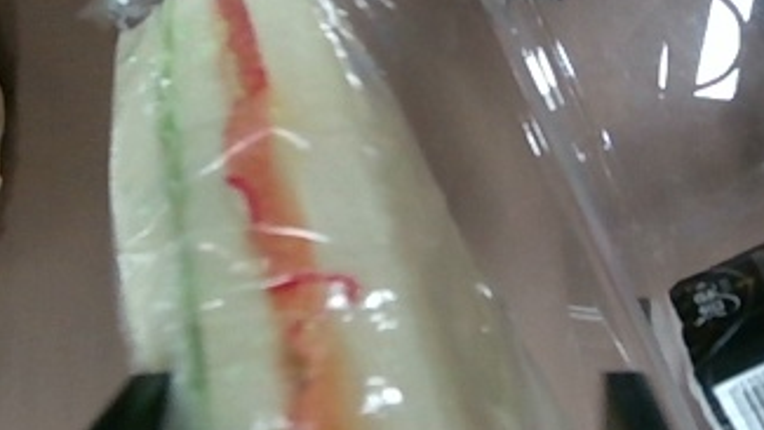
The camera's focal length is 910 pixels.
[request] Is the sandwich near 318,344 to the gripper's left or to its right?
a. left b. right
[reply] a
